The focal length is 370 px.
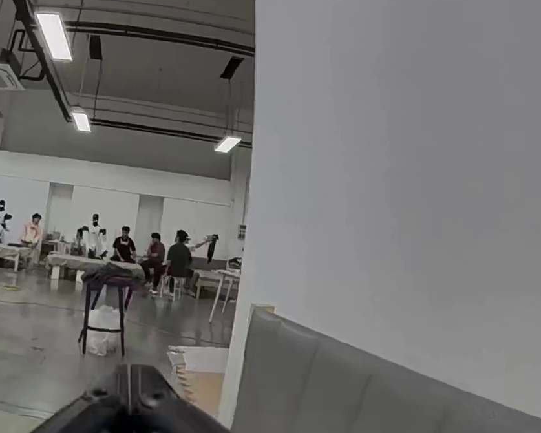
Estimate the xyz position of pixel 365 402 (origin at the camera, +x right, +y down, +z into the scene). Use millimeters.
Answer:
(145, 242, 461)

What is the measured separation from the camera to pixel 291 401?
59.3 cm

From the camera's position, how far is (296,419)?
1.860ft

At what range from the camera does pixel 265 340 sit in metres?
0.730

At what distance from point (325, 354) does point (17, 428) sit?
727 mm

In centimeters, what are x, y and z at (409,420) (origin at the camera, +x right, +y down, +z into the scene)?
(18.6, 23.4, 39.4)

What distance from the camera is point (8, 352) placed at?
215.3 centimetres

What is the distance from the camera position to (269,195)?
3.635 feet

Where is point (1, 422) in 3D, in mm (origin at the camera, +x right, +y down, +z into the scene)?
(-599, 527, 628)

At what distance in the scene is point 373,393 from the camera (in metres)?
0.457

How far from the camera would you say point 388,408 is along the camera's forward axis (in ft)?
1.400

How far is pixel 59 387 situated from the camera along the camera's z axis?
188.7 cm

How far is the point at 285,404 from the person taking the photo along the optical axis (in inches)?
23.85
